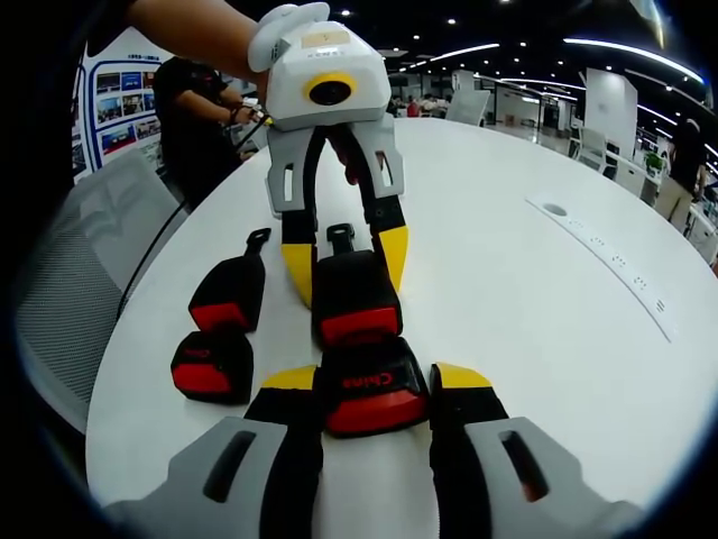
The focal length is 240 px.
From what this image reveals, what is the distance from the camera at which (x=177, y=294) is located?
0.19 m

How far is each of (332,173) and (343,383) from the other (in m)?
0.42

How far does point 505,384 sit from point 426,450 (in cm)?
5.8

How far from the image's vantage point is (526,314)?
14.0 centimetres

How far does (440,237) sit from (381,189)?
0.10 meters

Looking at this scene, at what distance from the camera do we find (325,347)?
0.13 meters

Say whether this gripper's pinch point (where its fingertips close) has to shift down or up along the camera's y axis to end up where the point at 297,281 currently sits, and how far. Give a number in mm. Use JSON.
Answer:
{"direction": "up", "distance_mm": 50}

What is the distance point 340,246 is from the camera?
0.21 m

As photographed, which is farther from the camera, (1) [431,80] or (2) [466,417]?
(1) [431,80]

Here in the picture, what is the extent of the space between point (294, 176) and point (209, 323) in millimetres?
121

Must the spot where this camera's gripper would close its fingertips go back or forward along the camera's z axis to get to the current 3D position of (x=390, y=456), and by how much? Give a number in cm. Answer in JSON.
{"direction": "back", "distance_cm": 4.1}

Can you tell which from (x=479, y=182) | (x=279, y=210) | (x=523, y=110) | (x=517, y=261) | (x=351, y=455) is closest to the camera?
(x=351, y=455)

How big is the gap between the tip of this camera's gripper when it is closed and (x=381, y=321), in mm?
31

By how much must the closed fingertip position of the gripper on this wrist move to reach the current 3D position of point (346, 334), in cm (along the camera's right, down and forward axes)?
(-1.5, -2.3, 0.2)

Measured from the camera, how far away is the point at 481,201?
0.29 metres

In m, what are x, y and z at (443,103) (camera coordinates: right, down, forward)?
(1.589, -3.297, 3.857)

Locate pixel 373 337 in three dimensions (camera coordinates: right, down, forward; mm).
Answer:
(4, 40, 128)

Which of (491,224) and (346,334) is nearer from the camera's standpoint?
(346,334)

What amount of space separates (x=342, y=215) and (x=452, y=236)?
0.13m

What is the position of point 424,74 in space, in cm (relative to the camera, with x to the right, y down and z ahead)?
(150.7, -489.8, 451.6)

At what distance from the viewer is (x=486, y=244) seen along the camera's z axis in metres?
0.21

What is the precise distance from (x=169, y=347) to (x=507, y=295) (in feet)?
0.90

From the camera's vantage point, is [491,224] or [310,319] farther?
[491,224]

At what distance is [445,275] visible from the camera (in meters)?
0.18

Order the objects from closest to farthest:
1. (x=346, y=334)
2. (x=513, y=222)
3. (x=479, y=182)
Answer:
(x=346, y=334)
(x=513, y=222)
(x=479, y=182)

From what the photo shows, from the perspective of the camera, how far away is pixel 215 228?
0.30 metres

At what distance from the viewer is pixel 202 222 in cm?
33.3
